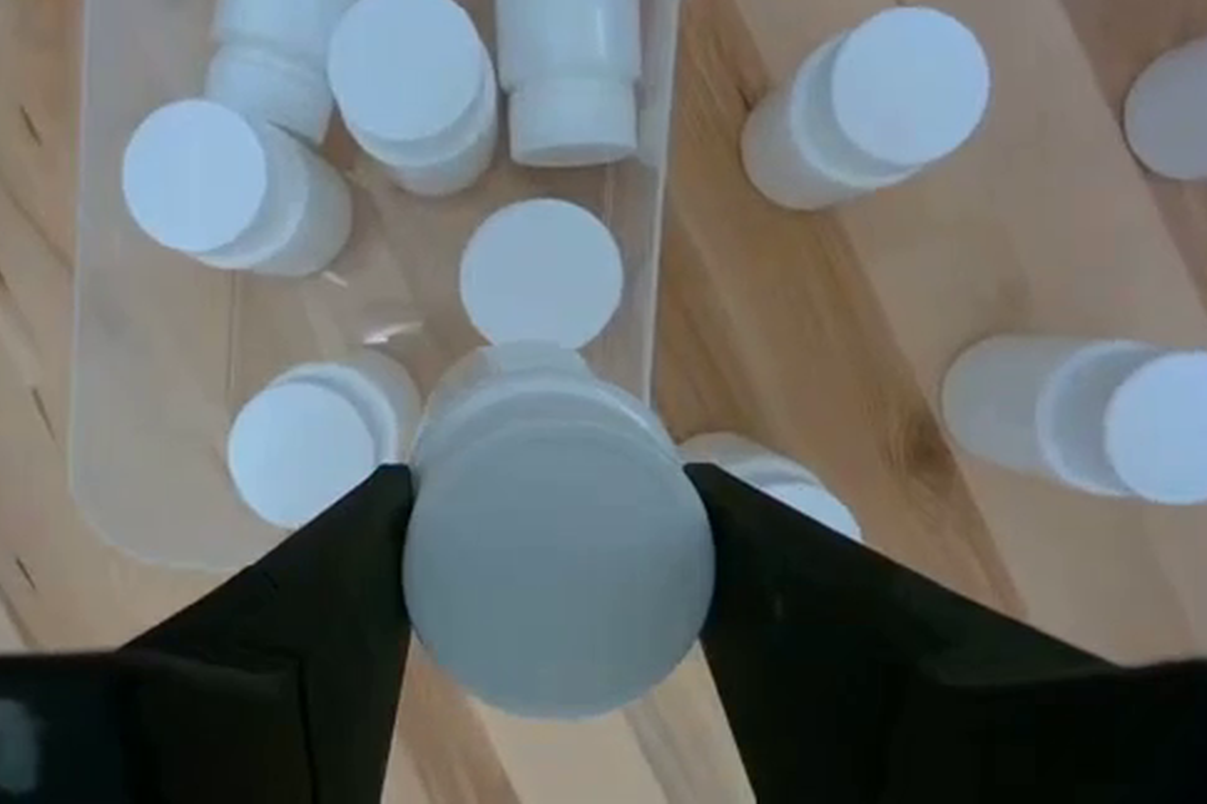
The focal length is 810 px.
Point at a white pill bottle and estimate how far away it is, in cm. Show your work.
Location: (553, 561)
Opposite edges: (409, 527), (708, 527)
Size in pixels = 708 - 409 = 299 px
Physical size ≈ 3.3 cm
Distance from the camera = focal length · physical size / size in pixels = 810 · 3.3 / 299 = 8.9 cm
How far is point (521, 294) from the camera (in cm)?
18.5
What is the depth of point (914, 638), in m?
0.06
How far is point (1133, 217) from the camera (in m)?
0.25
